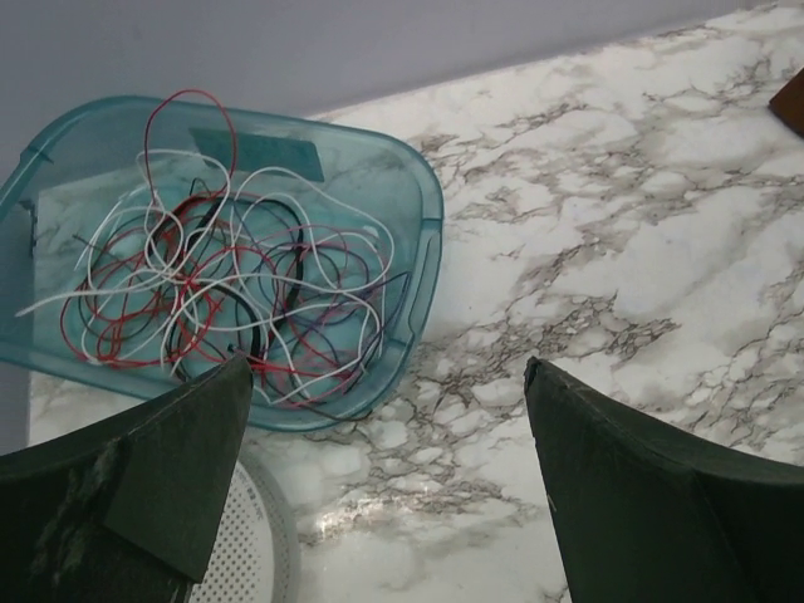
Relative to my fingers, the white perforated disc near column 253, row 564 is on my left.
